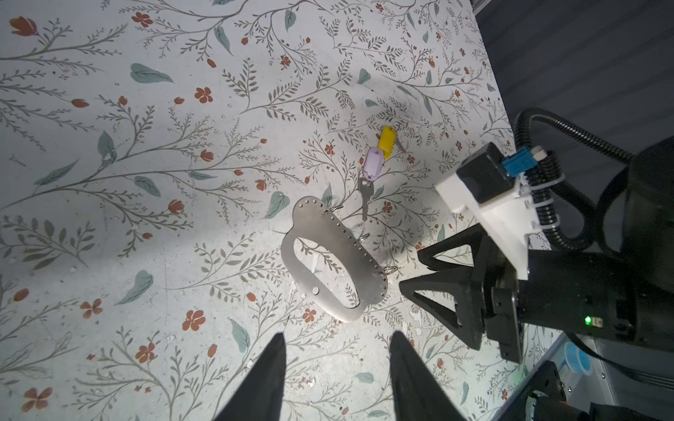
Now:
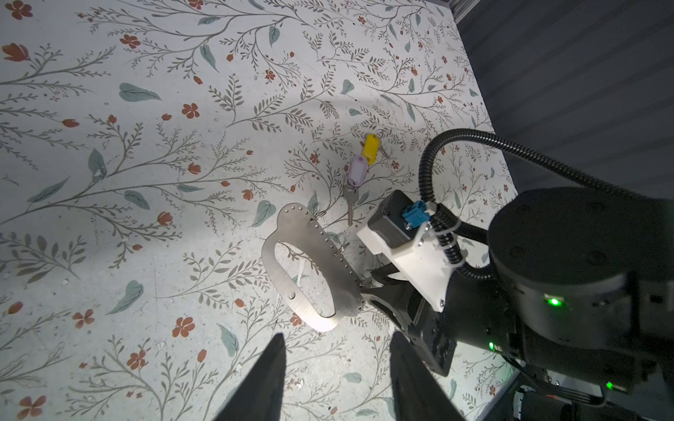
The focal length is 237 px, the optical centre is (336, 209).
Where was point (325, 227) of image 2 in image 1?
[340, 220]
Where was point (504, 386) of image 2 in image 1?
[516, 391]
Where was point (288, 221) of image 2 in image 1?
[303, 215]
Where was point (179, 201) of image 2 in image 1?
[191, 189]
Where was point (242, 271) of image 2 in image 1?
[255, 264]
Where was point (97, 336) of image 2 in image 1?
[105, 327]
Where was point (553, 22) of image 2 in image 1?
[579, 14]
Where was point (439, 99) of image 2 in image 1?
[456, 93]
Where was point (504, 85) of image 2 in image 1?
[523, 80]
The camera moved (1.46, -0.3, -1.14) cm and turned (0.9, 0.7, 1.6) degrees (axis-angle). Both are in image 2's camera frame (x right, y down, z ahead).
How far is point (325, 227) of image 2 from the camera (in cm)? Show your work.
In image 1: (340, 220)
Lens distortion: small
Corrected for the turn = (340, 220) rotated by (-0.9, -0.7, -1.6) degrees = (337, 224)
Shift in x = 337 − 325 = 12 px
Pixels from centre = 337 − 336 = 1 px
Depth = (focal length × move right − pixels from centre × move ahead) / shift = (237 × 1.46 − 1 × (-1.14)) / 12 = (346.02 − (-1.14)) / 12 = 347.16 / 12 = 28.9 cm
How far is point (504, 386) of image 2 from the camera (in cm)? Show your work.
In image 1: (516, 391)
Lens distortion: small, but non-square pixels can throw off triangulation
Estimated depth ≈ 38.6 cm
